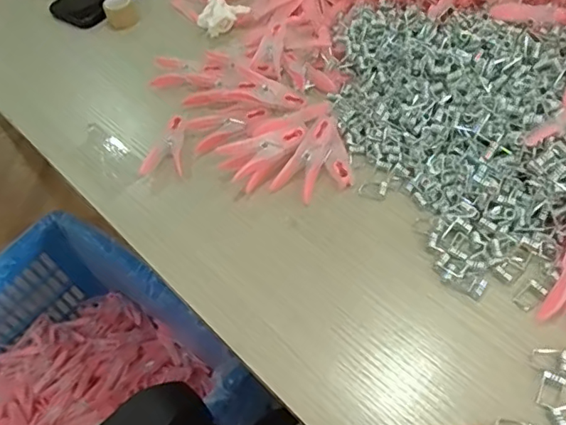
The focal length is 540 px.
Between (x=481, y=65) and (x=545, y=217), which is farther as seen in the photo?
(x=481, y=65)

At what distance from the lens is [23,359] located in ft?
3.086

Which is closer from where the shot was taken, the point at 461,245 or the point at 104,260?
the point at 461,245

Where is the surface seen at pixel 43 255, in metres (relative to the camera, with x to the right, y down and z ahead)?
(-0.405, 0.072, 0.946)

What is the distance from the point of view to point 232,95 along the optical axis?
1.706 feet

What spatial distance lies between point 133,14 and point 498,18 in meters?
0.418

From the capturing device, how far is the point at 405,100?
0.470 m

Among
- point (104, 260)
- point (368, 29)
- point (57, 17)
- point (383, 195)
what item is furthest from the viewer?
point (104, 260)

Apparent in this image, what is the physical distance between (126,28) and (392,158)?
1.245 ft

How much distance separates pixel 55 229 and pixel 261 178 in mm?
601

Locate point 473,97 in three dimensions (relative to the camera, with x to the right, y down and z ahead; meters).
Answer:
(0.158, -0.096, 0.439)

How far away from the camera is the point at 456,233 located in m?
0.402

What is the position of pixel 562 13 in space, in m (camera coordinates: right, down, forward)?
(0.229, -0.162, 0.429)

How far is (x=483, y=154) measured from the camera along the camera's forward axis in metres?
0.416

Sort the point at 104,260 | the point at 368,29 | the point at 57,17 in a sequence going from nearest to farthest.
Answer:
the point at 368,29 < the point at 57,17 < the point at 104,260

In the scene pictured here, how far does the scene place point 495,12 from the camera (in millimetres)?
470

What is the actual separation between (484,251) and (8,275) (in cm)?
78.6

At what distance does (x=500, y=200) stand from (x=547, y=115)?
7.3 centimetres

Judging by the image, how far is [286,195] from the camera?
0.452 m

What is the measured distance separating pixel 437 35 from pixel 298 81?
0.137 metres

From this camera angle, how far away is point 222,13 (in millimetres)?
599

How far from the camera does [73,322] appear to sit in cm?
99.1

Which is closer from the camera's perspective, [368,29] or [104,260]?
[368,29]
